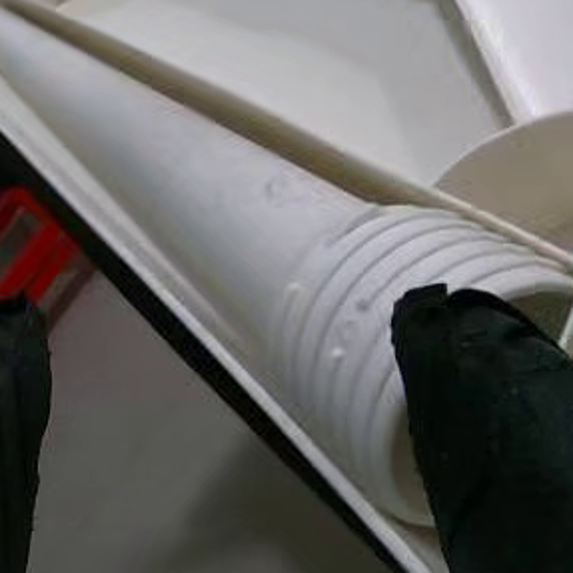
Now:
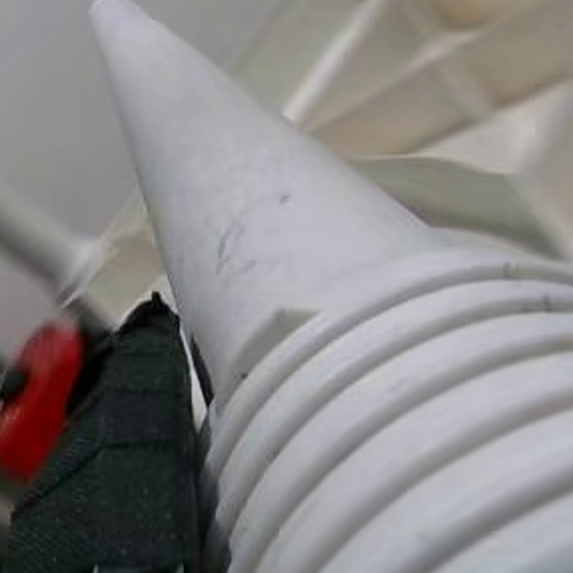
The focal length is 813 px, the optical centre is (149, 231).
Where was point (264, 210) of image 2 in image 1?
moved
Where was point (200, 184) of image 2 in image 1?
moved
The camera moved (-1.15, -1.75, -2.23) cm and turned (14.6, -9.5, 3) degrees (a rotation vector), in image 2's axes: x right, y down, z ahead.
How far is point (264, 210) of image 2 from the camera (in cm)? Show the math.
In image 1: it moved, so can't triangulate
Depth ~ 8.9 cm
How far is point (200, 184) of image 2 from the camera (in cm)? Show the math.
In image 1: it moved, so can't triangulate
Depth ~ 10.3 cm
